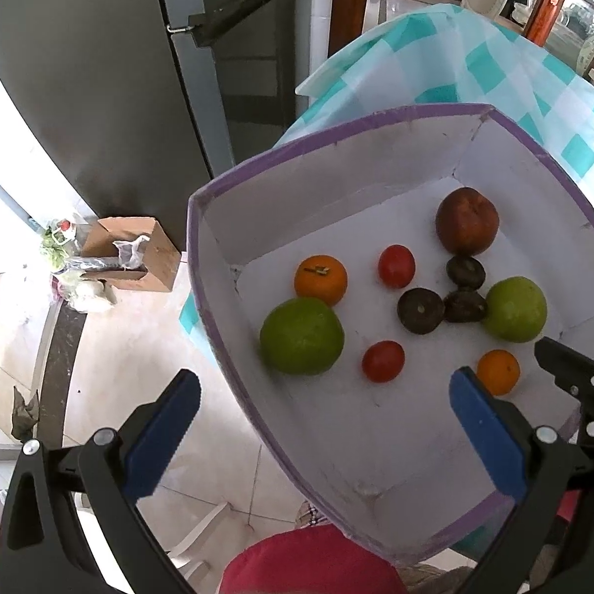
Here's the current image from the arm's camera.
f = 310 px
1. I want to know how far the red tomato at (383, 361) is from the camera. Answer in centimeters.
It's 22.6 centimeters away.
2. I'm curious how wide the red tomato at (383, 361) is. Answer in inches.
Best guess: 1.4 inches.
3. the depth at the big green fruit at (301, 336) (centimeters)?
Roughly 20.2 centimeters from the viewpoint.
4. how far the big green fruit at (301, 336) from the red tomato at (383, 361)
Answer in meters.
Straight line: 0.068 meters.
